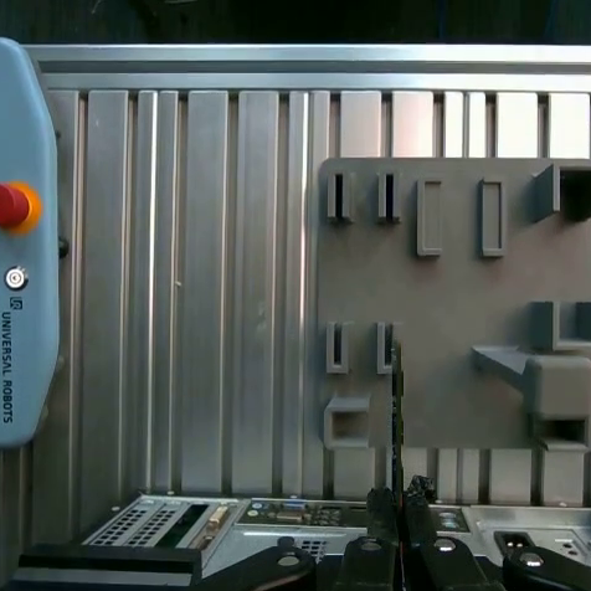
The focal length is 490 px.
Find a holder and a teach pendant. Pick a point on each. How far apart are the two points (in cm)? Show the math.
Holder: at (466, 309), depth ~ 36.6 cm
Teach pendant: at (5, 250), depth ~ 34.3 cm
Offset across the image ~ 33.1 cm
Depth offset = 36.6 - 34.3 = 2.3 cm
Total distance = sqrt(offset across the image**2 + depth offset**2) = sqrt(33.1**2 + 2.3**2) = 33.2 cm
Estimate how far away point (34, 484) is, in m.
0.38
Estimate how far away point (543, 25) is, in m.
1.16
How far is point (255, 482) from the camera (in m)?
0.38
